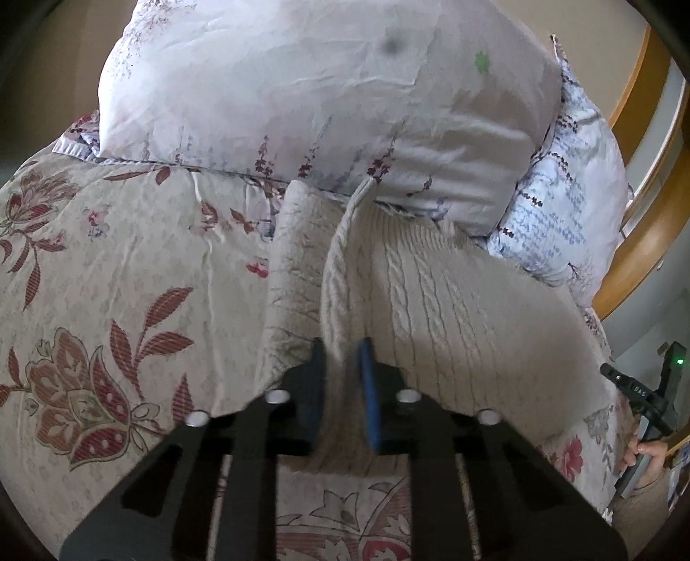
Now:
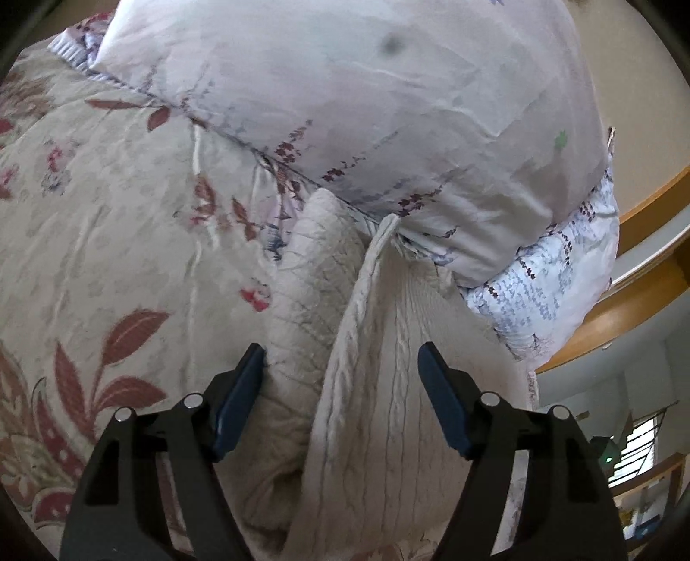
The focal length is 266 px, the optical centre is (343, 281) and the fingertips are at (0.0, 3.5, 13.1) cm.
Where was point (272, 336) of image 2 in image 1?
[270, 285]
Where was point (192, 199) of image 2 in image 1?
[200, 217]
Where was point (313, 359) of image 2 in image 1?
[304, 294]
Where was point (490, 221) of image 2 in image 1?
[460, 159]
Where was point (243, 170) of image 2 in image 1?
[235, 190]
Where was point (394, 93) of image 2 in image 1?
[314, 91]
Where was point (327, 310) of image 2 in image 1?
[312, 259]
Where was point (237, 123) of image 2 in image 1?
[219, 159]
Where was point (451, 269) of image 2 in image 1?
[452, 219]
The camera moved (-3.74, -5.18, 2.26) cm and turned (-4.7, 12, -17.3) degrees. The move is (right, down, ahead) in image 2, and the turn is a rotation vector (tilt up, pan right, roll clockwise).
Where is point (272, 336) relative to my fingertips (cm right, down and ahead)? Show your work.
Same point in image 1: (270, 285)
Lens distortion: small
Without the rotation = (270, 285) rotated by (4.7, -12, 17.3) degrees = (211, 230)
Shift in y = 230 - 336 = -106 px
Pixels from centre = 230 - 281 = -51 px
Depth = (focal length * move down - pixels from centre * move ahead) / shift = (266 * (-5.18) - (-51) * 2.26) / (-106) = (-1377.88 - (-115.26)) / (-106) = -1262.62 / (-106) = 11.9 cm
Right of the camera: about -3.3 cm
Down from the camera: about 2.6 cm
From the fingertips = (right, down, depth) - fingertips = (-3.3, 2.6, 11.9) - (0.0, 3.5, 13.1) = (-3.3, -0.9, -1.2) cm
Between the fingers? maybe
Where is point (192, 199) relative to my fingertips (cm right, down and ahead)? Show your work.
Same point in image 1: (200, 217)
Lens distortion: too large to triangulate
Estimated depth: about 12.2 cm
Right of the camera: about -8.2 cm
Down from the camera: about -4.5 cm
From the fingertips = (right, down, depth) - fingertips = (-8.2, -4.5, 12.2) - (0.0, 3.5, 13.1) = (-8.2, -8.0, -0.9) cm
Between the fingers? no
